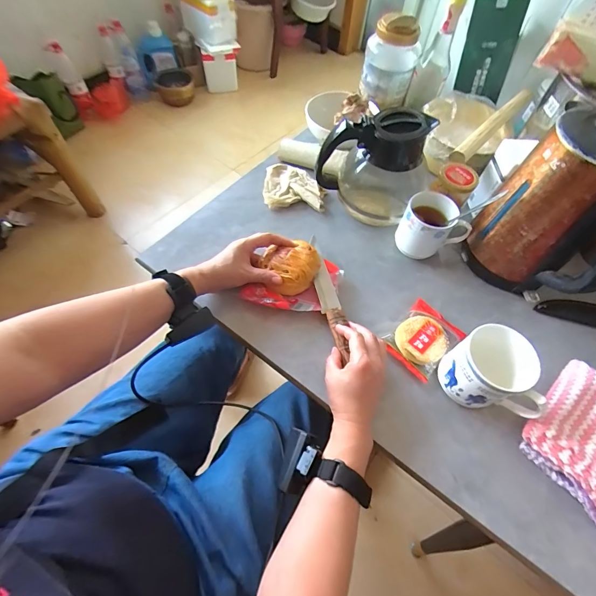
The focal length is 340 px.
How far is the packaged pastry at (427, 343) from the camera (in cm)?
50.0
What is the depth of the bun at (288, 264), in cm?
52.1
